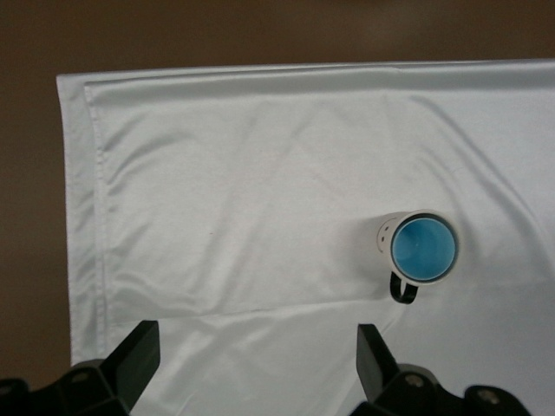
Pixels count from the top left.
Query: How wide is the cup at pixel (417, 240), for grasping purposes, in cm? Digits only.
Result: 8.9
